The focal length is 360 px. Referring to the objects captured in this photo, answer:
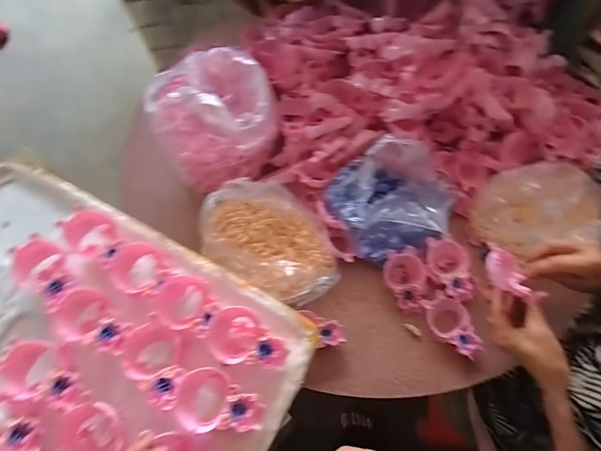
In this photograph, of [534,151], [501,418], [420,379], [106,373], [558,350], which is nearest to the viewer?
[106,373]

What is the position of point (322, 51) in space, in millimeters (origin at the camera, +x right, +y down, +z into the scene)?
(42, -326, 673)

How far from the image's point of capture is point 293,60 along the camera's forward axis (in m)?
0.673

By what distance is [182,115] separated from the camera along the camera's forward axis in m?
0.553

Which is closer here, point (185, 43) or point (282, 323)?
point (282, 323)

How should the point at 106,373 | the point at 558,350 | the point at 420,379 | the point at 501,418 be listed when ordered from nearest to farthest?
the point at 106,373 < the point at 558,350 < the point at 420,379 < the point at 501,418

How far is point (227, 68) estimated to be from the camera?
61.3 centimetres

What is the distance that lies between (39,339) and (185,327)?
187mm

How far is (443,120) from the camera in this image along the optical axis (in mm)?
665

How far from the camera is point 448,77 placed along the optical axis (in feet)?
1.936

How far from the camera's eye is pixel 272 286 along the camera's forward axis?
53.9 centimetres

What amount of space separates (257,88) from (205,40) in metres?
1.419

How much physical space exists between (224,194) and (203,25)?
1.536 meters

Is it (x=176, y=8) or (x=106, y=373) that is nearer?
(x=106, y=373)

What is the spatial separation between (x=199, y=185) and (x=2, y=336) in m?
0.349

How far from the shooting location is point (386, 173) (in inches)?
24.06

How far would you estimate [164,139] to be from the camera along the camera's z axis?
1.989ft

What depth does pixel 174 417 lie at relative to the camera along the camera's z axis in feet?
1.217

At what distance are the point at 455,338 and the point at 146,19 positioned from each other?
1.753 m

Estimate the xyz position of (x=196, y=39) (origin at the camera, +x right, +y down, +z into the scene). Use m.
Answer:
(-0.513, -0.916, 1.766)

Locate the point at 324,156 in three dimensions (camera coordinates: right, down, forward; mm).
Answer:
(41, -118, 617)

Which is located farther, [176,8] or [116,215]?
[176,8]

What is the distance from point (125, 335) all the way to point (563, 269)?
0.544m
